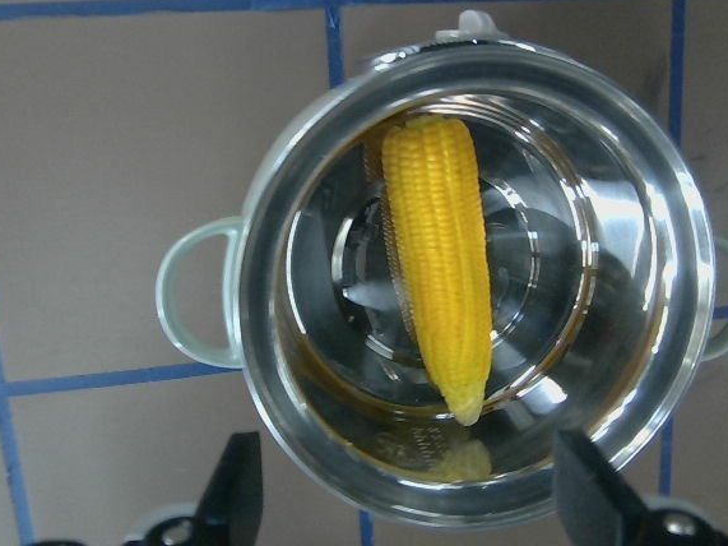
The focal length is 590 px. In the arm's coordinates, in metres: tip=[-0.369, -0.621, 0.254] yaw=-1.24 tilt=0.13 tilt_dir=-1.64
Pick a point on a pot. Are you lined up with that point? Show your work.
Pot: at (602, 243)
Going straight down, the gripper lands at: (337, 281)
Offset right in the image ≈ 0.154 m
Offset up in the image ≈ 0.026 m
Image right, in the arm's axes = (cos(yaw), sin(yaw)) = (cos(-1.24), sin(-1.24)) = (0.325, -0.946)
Image up, in the arm's axes = (-sin(yaw), cos(yaw)) = (0.946, 0.325)
Move = offset right × image right + offset up × image up = 0.154 × (0.325, -0.946) + 0.026 × (0.946, 0.325) = (0.075, -0.137) m
Target = tip + move = (-0.369, -0.621) + (0.075, -0.137) = (-0.294, -0.758) m
Distance to move = √(0.075² + (-0.137)²) = 0.156 m
Lined up (within 0.02 m)? 0.156 ≥ 0.02, so no
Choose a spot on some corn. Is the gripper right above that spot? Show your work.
Corn: at (429, 157)
Going straight down, the gripper lands at: (337, 281)
Offset right in the image ≈ 0.045 m
Offset up in the image ≈ 0.078 m
Image right, in the arm's axes = (cos(yaw), sin(yaw)) = (cos(-1.24), sin(-1.24)) = (0.325, -0.946)
Image up, in the arm's axes = (-sin(yaw), cos(yaw)) = (0.946, 0.325)
Move = offset right × image right + offset up × image up = 0.045 × (0.325, -0.946) + 0.078 × (0.946, 0.325) = (0.088, -0.017) m
Target = tip + move = (-0.369, -0.621) + (0.088, -0.017) = (-0.281, -0.638) m
Distance to move = √(0.088² + (-0.017)²) = 0.090 m
Lined up (within 0.02 m)? 0.090 ≥ 0.02, so no
